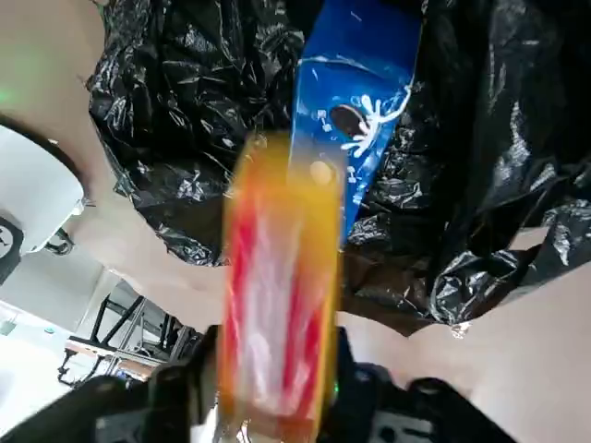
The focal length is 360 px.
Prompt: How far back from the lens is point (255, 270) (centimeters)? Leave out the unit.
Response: 11.9

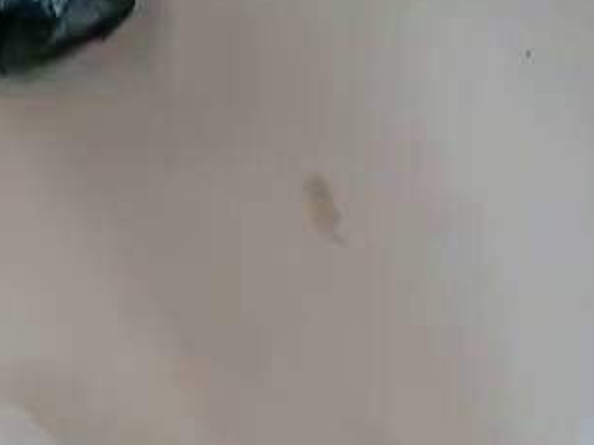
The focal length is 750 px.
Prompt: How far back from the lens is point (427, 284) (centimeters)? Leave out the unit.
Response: 67.5

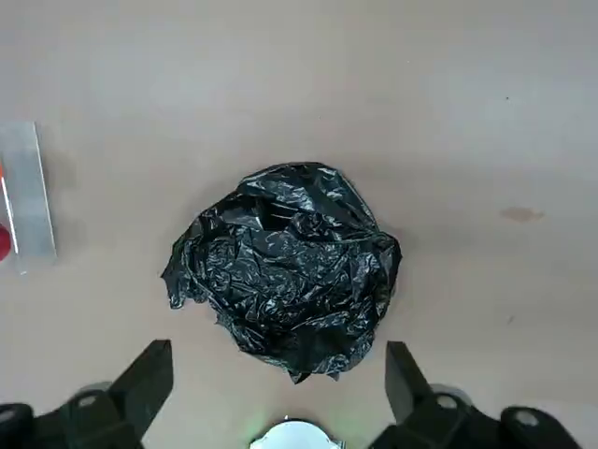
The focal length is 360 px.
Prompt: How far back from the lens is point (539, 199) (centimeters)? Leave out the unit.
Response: 60.9

